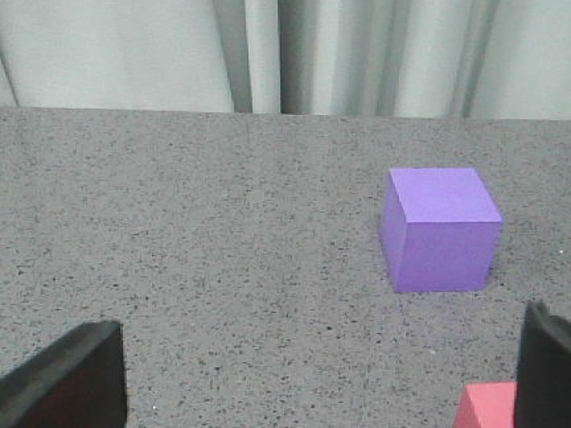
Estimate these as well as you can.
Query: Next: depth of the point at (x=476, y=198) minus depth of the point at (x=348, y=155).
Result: Approx. -14.9 cm.
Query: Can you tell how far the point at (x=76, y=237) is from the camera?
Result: Approx. 46.6 cm.
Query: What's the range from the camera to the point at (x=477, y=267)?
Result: Approx. 41.8 cm.
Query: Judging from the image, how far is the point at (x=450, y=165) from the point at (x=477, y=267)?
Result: Approx. 15.7 cm.
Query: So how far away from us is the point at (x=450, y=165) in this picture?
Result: Approx. 55.4 cm.
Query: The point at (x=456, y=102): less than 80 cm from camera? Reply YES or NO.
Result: YES.
